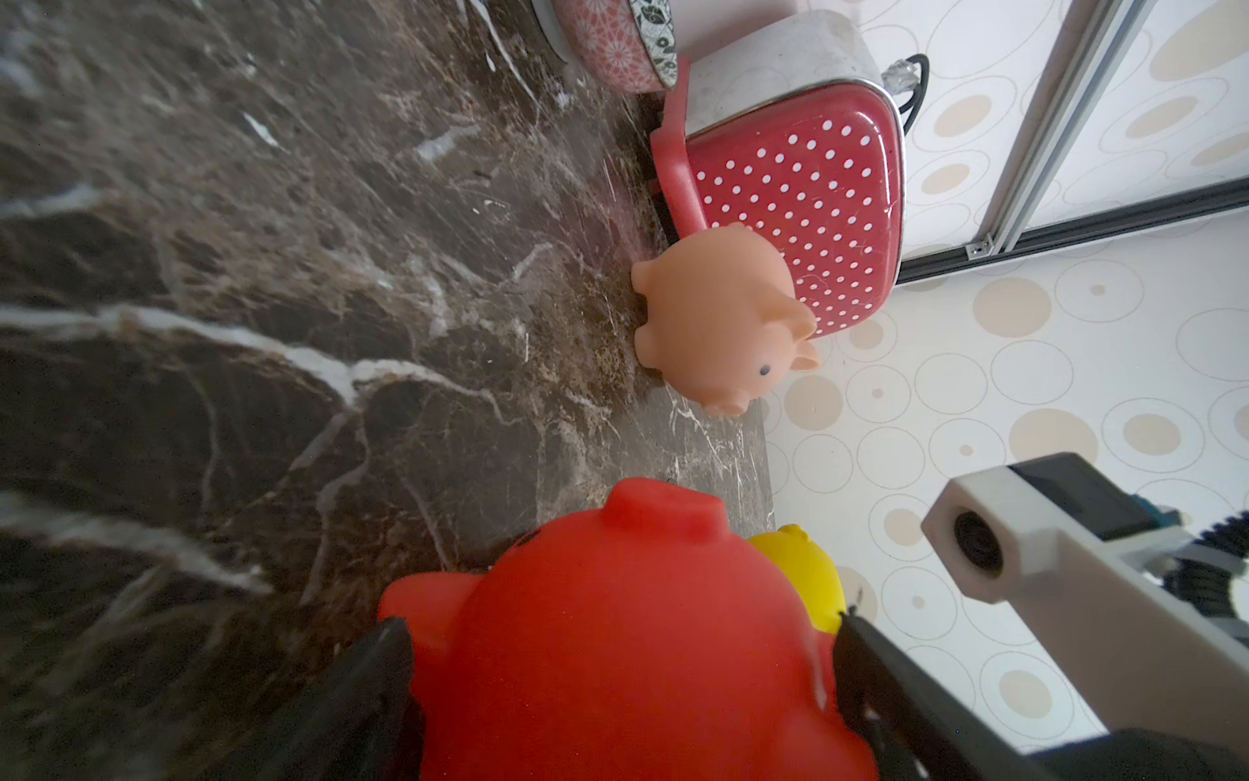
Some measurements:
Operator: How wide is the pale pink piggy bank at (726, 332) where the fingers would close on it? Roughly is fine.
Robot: It's about 11 centimetres across.
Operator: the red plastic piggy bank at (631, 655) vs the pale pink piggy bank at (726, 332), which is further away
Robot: The pale pink piggy bank is further.
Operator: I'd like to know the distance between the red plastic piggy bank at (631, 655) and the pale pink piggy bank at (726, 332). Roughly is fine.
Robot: ~21 centimetres
